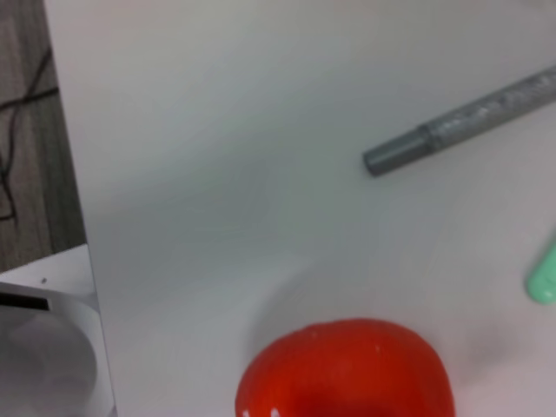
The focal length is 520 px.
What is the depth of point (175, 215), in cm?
28.0
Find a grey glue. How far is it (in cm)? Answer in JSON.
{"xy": [468, 117], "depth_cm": 25.2}
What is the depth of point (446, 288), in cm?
24.3
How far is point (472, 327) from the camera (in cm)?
23.6
